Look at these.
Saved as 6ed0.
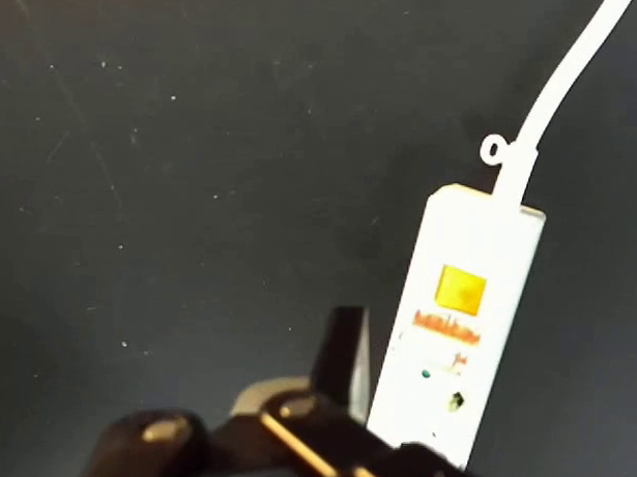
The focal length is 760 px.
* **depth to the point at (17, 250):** 49cm
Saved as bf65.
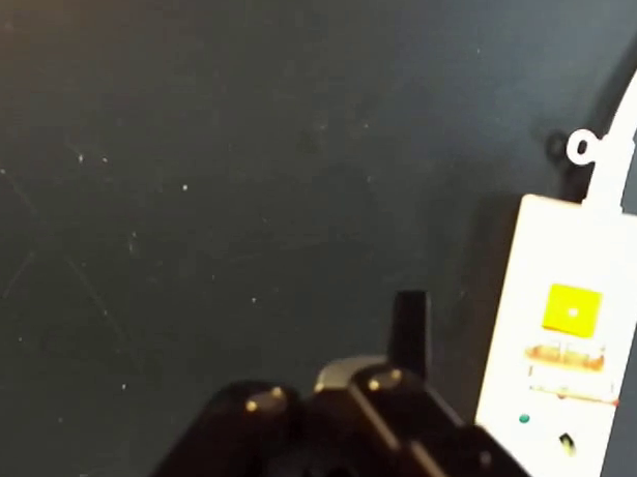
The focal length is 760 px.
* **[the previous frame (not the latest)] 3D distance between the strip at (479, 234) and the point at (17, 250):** 29cm
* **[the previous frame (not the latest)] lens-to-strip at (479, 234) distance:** 35cm
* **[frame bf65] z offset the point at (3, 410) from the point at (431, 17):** 5cm
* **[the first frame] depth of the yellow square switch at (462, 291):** 35cm
